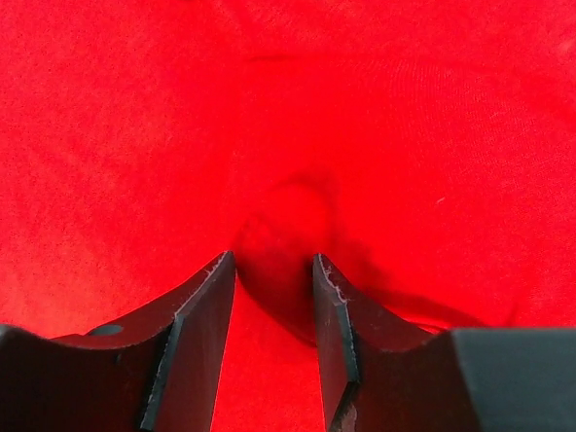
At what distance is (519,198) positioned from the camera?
146 mm

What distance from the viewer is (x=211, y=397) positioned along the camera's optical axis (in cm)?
10.7

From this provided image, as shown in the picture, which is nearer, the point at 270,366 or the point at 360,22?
the point at 360,22

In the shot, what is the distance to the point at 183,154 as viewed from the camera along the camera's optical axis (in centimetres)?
17.0

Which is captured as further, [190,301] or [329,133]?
[329,133]

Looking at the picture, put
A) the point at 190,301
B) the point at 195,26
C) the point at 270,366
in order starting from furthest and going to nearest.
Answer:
the point at 270,366, the point at 195,26, the point at 190,301

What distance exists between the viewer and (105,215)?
0.183 m

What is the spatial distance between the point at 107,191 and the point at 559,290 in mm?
201

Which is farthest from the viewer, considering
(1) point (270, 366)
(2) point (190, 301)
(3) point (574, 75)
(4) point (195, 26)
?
(1) point (270, 366)

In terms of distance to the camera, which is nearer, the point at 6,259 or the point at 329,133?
the point at 329,133

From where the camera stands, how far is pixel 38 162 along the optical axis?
0.184 meters

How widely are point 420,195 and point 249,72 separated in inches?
3.37

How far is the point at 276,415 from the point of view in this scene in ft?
0.616

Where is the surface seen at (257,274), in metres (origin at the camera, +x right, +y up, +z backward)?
(-0.014, -0.027, -0.174)

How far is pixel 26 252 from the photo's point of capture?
0.643ft

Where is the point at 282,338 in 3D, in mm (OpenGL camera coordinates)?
(-3, -58, -179)

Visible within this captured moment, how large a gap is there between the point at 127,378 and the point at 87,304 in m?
0.170

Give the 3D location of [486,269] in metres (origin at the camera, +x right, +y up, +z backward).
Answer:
(0.081, -0.022, -0.154)

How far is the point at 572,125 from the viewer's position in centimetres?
13.7

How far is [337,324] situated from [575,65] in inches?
5.04

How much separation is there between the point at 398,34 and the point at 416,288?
0.101 m

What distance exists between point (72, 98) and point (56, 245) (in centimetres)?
7.4

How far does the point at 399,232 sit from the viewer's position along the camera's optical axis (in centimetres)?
15.8
